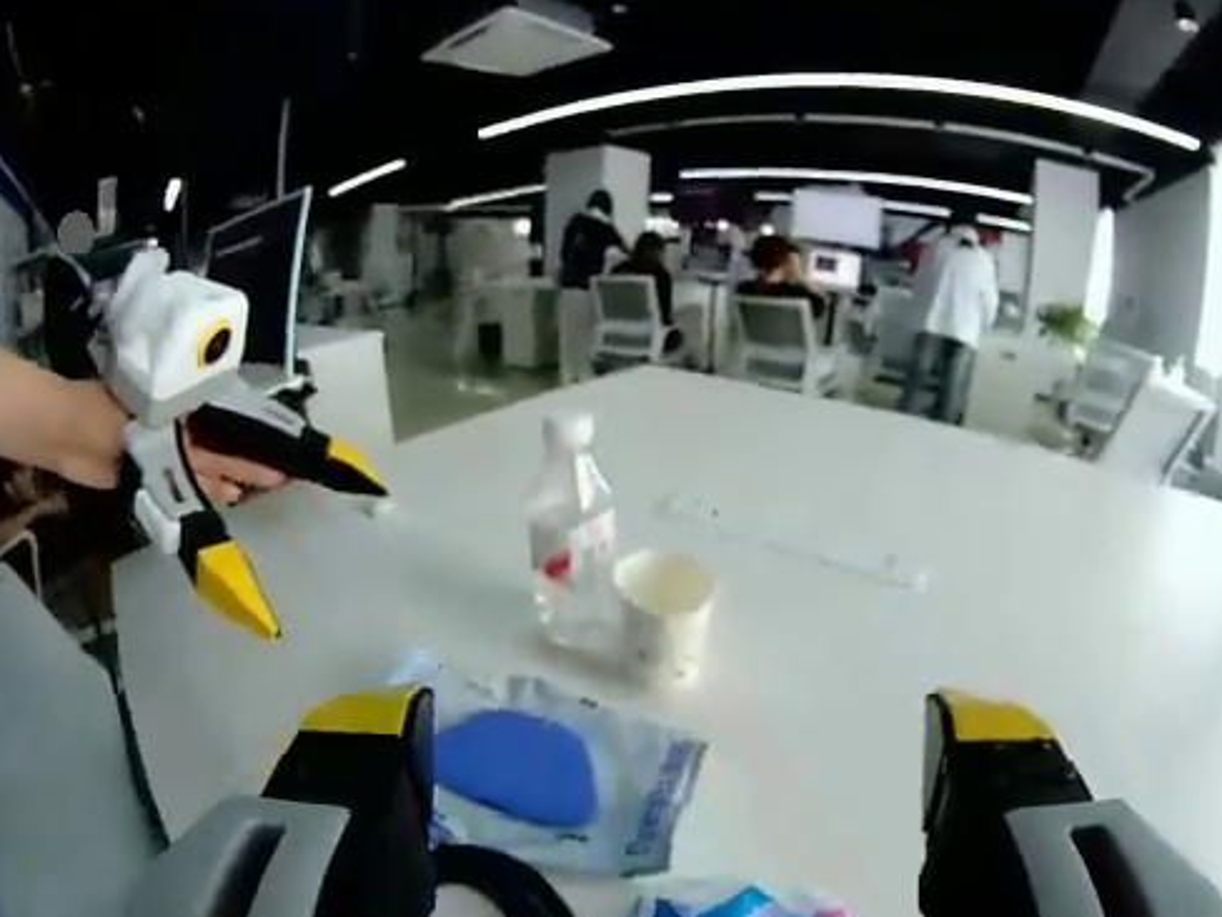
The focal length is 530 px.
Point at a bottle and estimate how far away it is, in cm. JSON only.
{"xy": [569, 502], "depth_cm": 33.5}
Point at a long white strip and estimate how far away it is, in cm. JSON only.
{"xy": [915, 83], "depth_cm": 291.4}
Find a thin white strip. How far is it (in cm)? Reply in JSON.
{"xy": [770, 171], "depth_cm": 513.1}
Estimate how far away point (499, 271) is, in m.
4.99
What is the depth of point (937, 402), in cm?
262.4
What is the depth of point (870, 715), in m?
0.32
